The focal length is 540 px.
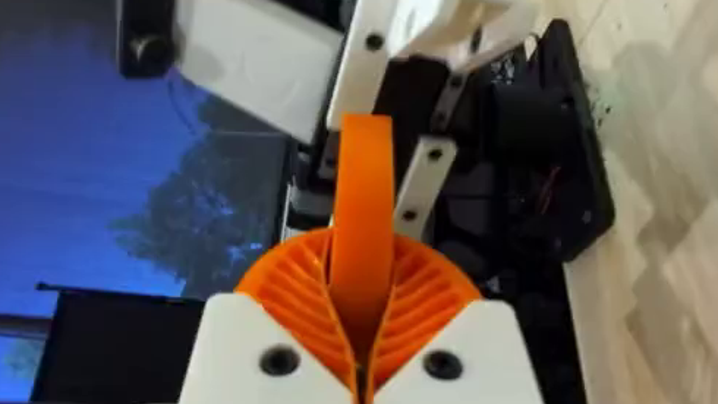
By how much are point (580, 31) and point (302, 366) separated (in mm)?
373

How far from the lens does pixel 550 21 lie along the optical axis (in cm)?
46.4

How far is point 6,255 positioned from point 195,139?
0.698 meters

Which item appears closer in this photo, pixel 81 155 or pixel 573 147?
pixel 573 147

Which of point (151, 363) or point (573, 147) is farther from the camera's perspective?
point (151, 363)

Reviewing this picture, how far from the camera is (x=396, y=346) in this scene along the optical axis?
150 millimetres

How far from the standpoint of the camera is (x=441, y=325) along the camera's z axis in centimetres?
15.5

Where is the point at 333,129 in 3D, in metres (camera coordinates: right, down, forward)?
(-0.012, -0.034, 0.251)

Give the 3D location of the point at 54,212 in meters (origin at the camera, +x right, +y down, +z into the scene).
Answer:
(-0.973, 0.035, 1.684)

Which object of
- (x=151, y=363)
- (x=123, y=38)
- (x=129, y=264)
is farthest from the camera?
(x=129, y=264)

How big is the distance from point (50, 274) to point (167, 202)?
41.3 cm

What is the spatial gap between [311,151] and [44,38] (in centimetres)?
208.6

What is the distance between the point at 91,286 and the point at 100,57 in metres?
0.876

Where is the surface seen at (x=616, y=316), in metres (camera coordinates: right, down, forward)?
(0.157, 0.071, 0.330)

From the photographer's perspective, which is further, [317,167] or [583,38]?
[583,38]

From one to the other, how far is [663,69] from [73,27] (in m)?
2.163

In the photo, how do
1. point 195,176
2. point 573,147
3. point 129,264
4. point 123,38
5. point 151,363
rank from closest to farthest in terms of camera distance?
point 123,38, point 573,147, point 151,363, point 129,264, point 195,176

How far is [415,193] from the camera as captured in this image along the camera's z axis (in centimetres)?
27.8

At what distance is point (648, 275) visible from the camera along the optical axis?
1.006 feet

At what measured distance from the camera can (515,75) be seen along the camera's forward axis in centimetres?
49.8

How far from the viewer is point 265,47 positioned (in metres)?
0.265

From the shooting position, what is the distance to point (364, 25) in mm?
226

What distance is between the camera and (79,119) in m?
1.842
